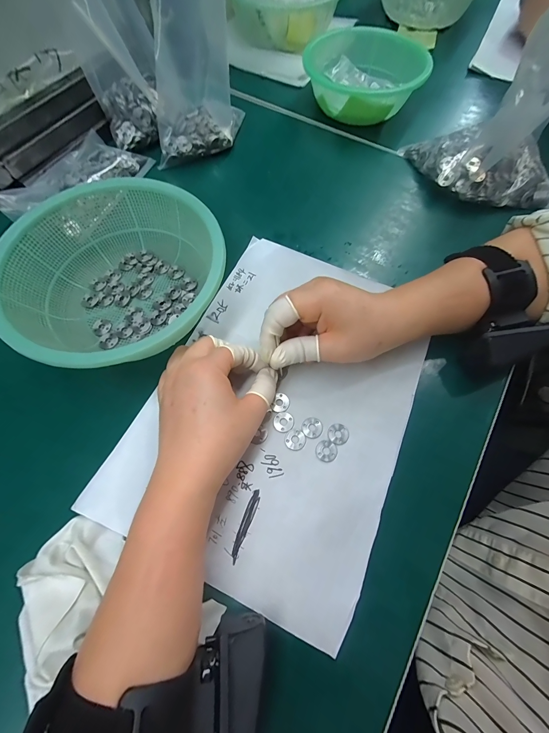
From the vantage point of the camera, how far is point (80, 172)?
351 millimetres

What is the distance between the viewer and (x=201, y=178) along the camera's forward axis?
0.371 meters

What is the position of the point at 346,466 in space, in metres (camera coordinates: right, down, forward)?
(0.057, 0.079, 0.230)

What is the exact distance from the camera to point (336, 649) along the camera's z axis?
0.186 metres

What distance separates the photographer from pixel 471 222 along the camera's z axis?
0.340 metres

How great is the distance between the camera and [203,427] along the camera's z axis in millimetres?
186

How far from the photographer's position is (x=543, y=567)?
0.736 feet

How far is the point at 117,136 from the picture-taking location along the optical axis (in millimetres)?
364

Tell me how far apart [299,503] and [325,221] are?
29.9 centimetres

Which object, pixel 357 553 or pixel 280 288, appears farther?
pixel 280 288

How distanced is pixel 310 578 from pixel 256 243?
0.997 ft

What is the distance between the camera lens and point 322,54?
0.405 metres

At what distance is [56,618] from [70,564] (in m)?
0.028

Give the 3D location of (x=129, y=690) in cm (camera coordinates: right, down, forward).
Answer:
(-6.5, 14.6, 13.1)

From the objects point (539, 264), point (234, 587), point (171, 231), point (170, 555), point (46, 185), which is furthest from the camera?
point (46, 185)

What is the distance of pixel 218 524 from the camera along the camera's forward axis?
21.6 centimetres

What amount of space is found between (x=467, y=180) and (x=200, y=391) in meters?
0.371

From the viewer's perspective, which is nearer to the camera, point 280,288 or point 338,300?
point 338,300

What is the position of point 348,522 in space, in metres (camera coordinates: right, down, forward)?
(0.054, 0.115, 0.214)

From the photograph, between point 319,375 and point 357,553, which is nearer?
point 357,553

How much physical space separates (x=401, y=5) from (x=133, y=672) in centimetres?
90.9

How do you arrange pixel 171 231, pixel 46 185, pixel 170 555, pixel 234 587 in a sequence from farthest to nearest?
pixel 46 185, pixel 171 231, pixel 234 587, pixel 170 555

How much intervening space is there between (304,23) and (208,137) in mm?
287
